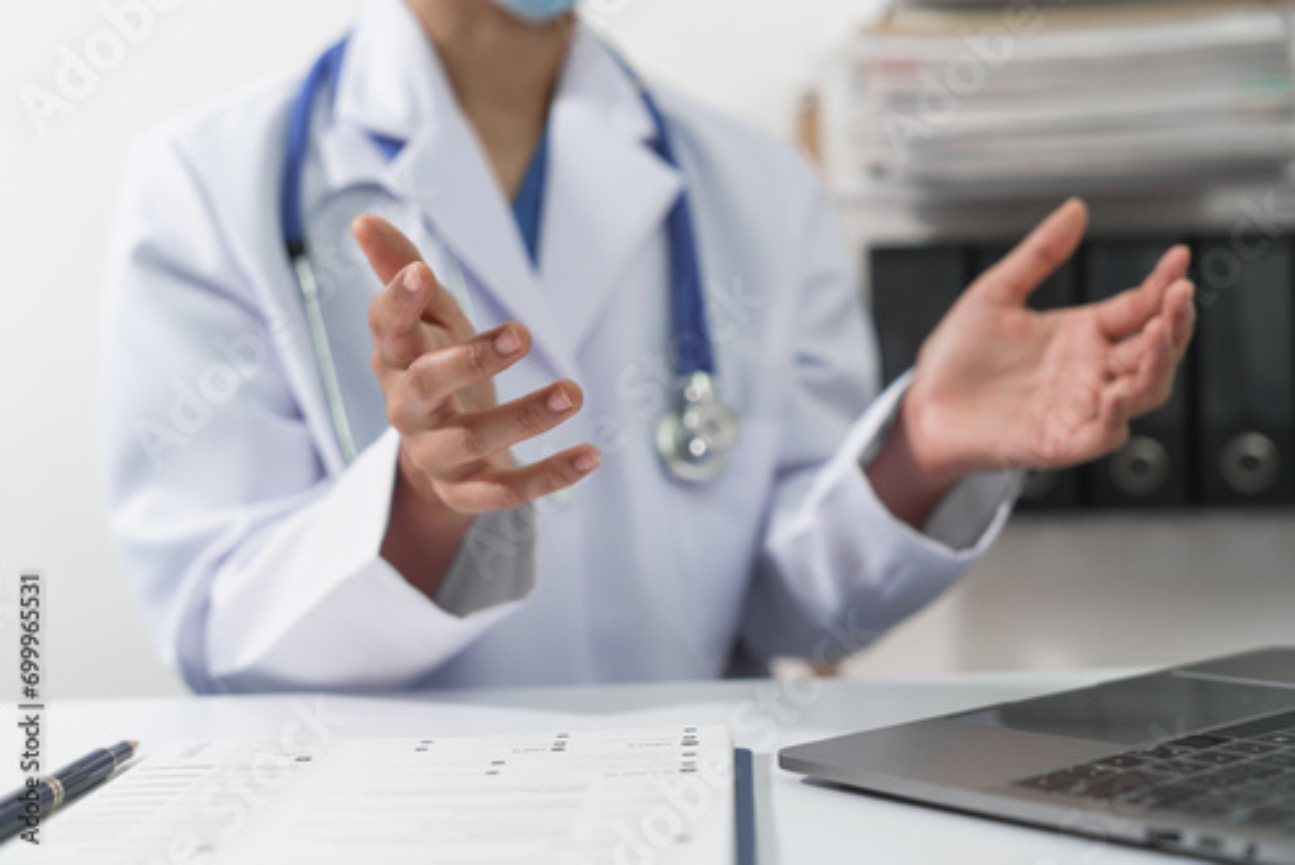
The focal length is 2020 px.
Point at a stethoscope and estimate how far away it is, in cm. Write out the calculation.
Location: (690, 343)
Opposite edges: (286, 182), (736, 415)
Apparent size = √((736 − 286)² + (415 − 182)²) = 507 px
Physical size ≈ 34.4 cm
Distance from the camera = focal length × physical size / apparent size = 2020 × 34.4 / 507 = 137.1 cm
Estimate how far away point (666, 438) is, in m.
1.373
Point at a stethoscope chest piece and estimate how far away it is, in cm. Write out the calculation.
Location: (698, 433)
Opposite edges: (692, 483), (705, 374)
Apparent size = √((705 − 692)² + (483 − 374)²) = 110 px
Physical size ≈ 7.4 cm
Distance from the camera = focal length × physical size / apparent size = 2020 × 7.4 / 110 = 135.9 cm
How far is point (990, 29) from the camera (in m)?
1.557
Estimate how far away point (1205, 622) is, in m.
1.763
